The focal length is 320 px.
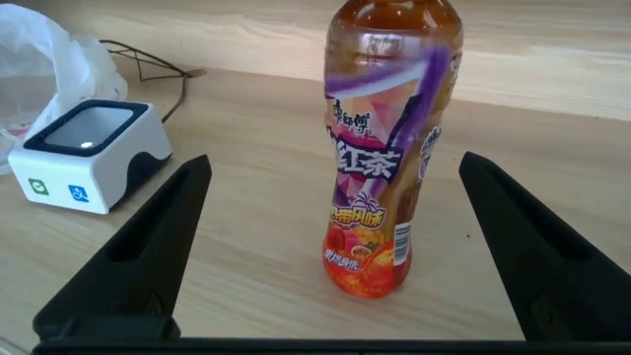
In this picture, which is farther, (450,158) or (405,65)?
(450,158)

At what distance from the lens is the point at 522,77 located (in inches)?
17.22

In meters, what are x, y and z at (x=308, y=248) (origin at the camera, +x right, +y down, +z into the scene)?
(-0.006, 0.063, 0.271)

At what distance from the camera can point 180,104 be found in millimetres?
519

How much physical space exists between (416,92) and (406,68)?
0.45 inches

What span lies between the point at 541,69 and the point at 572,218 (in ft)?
0.76

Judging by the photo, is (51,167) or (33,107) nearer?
(51,167)

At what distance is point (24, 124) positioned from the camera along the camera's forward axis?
18.07 inches

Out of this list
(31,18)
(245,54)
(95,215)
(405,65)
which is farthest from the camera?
(245,54)

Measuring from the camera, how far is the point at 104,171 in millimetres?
292

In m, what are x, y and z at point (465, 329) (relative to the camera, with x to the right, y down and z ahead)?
(0.101, 0.104, 0.214)

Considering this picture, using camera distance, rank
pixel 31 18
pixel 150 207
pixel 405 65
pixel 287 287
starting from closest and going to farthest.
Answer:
pixel 150 207 < pixel 405 65 < pixel 287 287 < pixel 31 18

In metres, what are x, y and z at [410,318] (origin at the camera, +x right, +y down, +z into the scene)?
(0.066, 0.099, 0.222)

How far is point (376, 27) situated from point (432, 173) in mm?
249

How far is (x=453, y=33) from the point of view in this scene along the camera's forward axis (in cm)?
12.8

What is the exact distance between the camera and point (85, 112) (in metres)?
0.34

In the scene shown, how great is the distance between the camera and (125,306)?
0.07 meters

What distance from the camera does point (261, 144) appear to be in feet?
1.33

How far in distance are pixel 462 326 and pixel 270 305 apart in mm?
133

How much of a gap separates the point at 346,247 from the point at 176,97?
455 mm

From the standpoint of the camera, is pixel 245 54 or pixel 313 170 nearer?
pixel 313 170

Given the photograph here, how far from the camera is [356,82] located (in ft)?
0.45

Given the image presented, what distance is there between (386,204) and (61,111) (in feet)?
1.41
